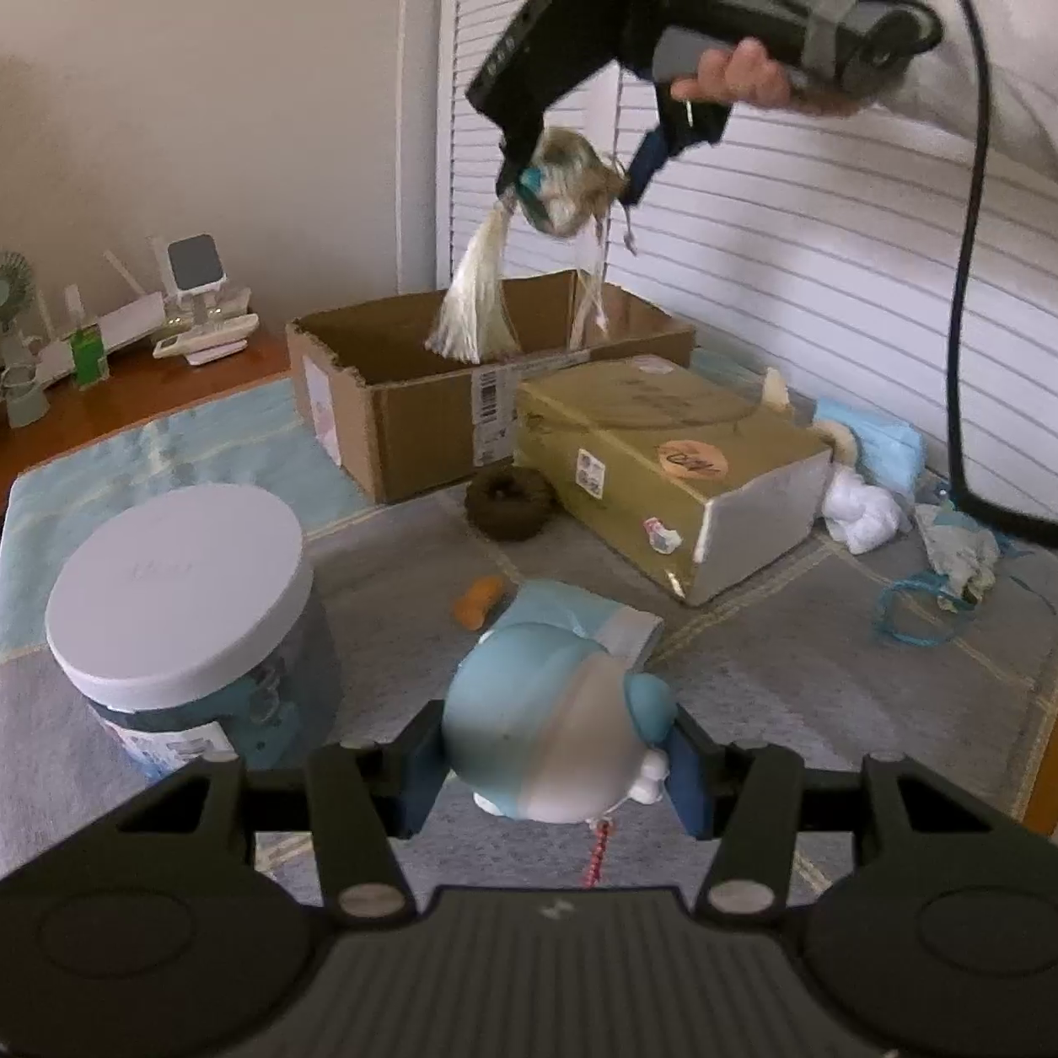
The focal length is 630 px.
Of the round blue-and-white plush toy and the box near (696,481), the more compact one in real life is the round blue-and-white plush toy.
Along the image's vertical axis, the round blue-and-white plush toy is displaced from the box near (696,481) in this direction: down.
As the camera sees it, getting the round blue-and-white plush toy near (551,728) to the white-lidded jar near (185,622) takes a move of 10.8 cm left, 1.6 cm up and 3.7 cm forward.
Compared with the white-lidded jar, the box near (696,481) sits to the right in the photo.
